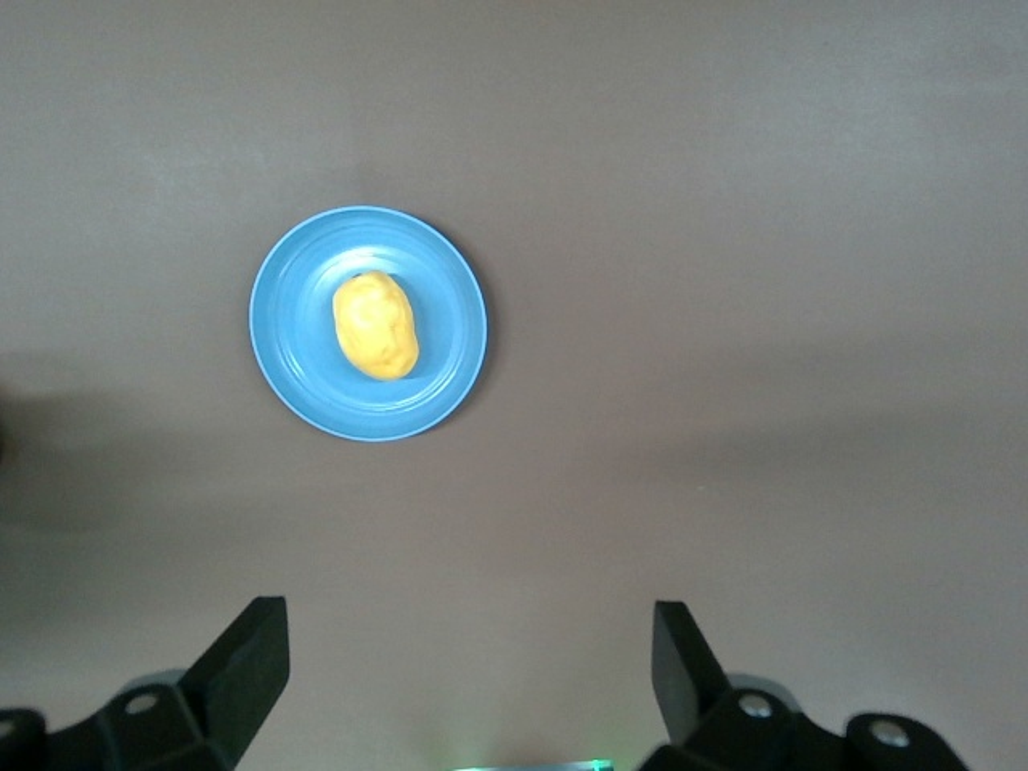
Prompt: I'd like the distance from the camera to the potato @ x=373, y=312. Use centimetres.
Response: 49.0 cm

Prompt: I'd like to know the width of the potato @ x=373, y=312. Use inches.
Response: 2.5 in

